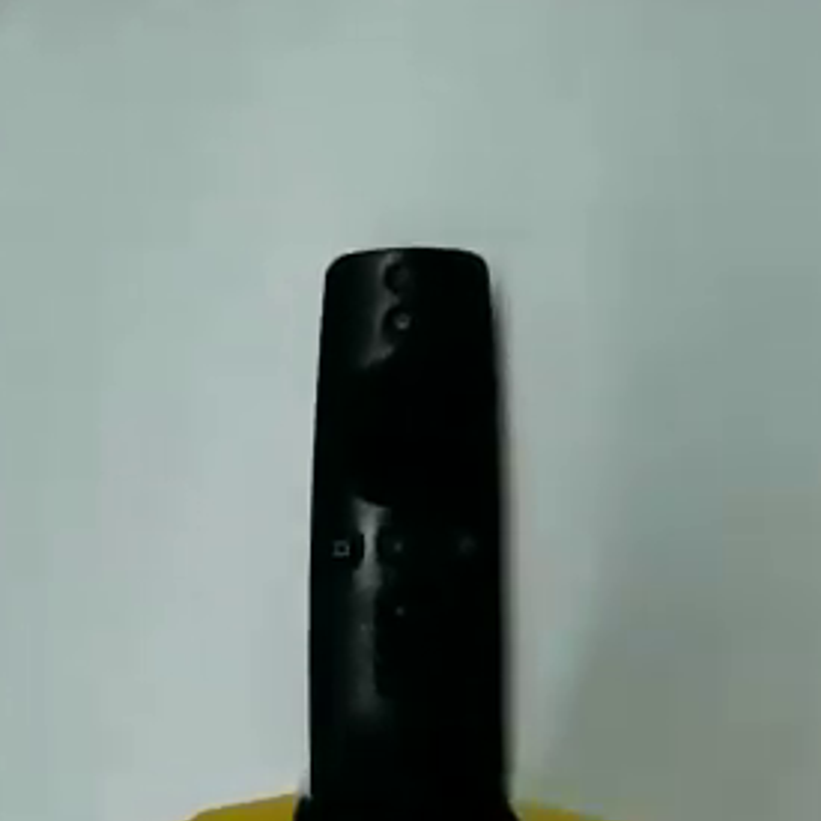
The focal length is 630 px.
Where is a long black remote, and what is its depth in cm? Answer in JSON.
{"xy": [404, 813], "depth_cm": 10.2}
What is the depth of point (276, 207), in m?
0.156
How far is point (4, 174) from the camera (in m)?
0.169
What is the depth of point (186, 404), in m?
0.145
